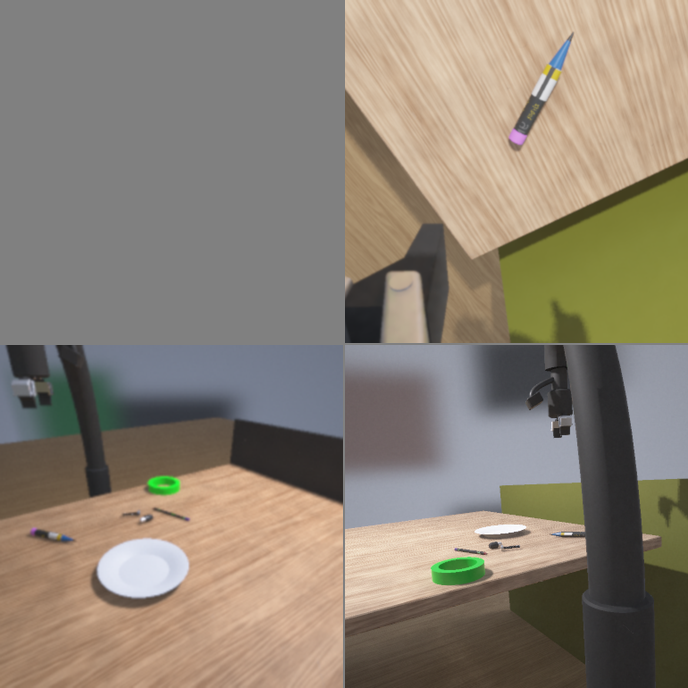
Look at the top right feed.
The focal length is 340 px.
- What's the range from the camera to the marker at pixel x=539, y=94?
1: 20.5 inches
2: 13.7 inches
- 2
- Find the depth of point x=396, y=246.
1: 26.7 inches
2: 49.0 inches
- 2
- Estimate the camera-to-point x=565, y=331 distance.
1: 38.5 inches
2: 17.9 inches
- 2
